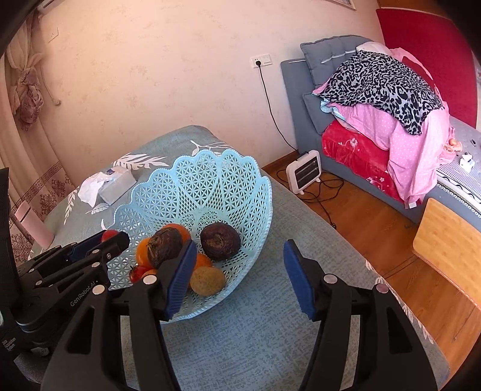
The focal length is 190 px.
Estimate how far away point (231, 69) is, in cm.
102.8
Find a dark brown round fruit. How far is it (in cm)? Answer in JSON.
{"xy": [219, 239], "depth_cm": 17.5}
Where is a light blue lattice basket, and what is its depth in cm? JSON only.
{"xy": [204, 189], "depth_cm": 25.4}
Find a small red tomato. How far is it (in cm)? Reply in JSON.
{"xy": [137, 272], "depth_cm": 15.7}
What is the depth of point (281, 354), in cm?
9.8
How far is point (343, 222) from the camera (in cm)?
98.9
